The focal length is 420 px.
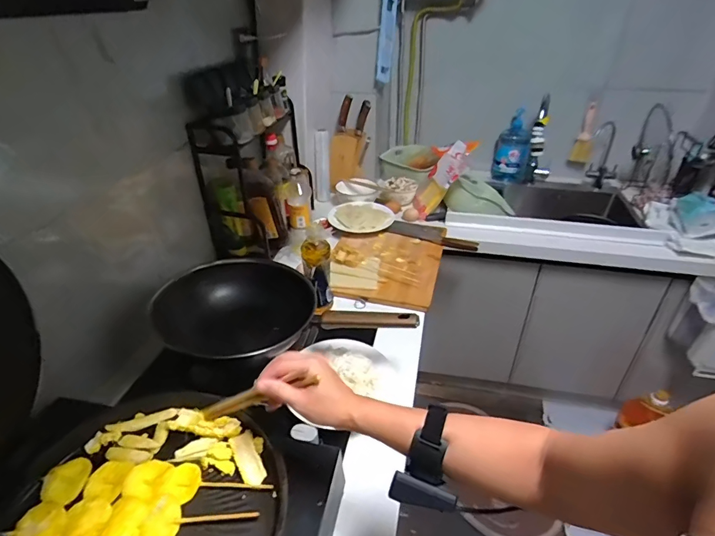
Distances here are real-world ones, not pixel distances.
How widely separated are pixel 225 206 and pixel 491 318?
977 millimetres

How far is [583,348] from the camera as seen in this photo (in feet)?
4.831

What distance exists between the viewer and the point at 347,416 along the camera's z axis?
1.538ft

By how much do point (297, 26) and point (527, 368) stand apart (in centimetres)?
138.2

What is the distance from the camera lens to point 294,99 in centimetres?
130.9

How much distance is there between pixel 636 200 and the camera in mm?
1458

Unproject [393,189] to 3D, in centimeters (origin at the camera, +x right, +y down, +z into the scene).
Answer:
(12.2, -26.9, 145.3)

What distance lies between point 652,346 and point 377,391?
1.122m

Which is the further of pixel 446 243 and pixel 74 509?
pixel 446 243

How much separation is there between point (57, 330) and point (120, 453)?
1.313 ft

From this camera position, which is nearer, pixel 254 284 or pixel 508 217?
pixel 254 284

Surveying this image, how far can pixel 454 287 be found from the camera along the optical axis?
1.451 meters

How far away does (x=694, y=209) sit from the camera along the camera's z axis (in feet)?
3.917

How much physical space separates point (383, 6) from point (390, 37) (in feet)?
0.343

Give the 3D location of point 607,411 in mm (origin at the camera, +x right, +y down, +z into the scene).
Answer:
(997, 572, 1693)

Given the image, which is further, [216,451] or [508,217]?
[508,217]

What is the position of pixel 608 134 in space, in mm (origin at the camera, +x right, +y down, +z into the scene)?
(878, -466, 1484)

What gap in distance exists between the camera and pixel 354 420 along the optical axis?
18.46 inches

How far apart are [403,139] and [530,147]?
502 millimetres

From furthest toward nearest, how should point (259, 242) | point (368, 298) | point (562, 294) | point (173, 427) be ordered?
point (562, 294) > point (259, 242) > point (368, 298) > point (173, 427)

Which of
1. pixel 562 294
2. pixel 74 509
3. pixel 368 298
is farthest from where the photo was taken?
pixel 562 294

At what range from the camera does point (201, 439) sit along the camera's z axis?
1.851 ft

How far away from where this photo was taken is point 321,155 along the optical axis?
1439 millimetres
